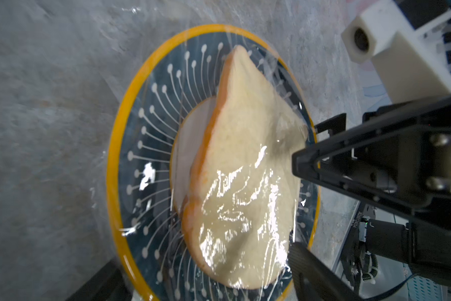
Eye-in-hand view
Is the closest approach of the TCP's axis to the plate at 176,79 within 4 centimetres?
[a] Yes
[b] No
b
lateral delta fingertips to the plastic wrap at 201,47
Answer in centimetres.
Left: 1.0 centimetres
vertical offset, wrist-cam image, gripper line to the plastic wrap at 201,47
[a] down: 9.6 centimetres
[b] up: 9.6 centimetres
b
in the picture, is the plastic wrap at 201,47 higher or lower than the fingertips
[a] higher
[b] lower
a
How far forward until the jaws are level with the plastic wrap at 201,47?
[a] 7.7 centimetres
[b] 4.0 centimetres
a
